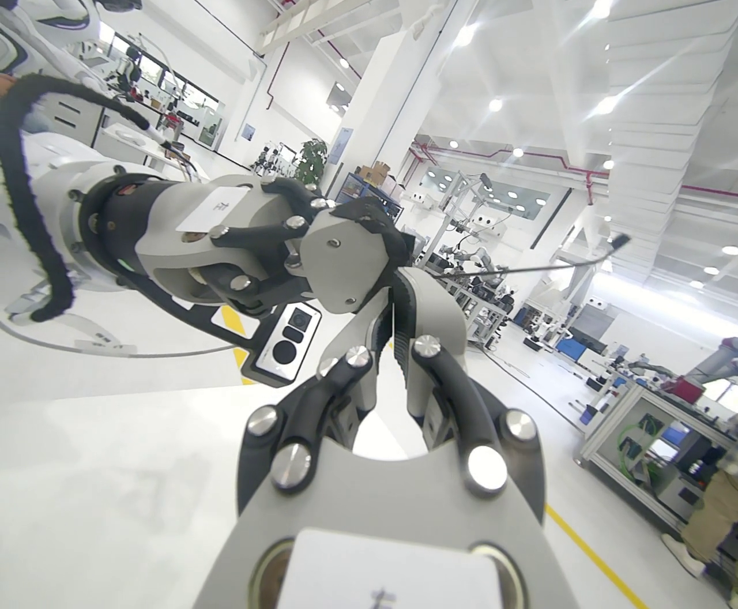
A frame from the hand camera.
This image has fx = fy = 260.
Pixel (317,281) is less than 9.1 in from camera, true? Yes.
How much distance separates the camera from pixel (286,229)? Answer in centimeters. ~11.8 cm.
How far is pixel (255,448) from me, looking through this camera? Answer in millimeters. ~62 mm.
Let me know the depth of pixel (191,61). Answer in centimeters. ~524.3 cm.
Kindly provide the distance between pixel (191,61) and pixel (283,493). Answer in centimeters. ~804.2 cm.
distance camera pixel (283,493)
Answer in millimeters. ~53 mm.
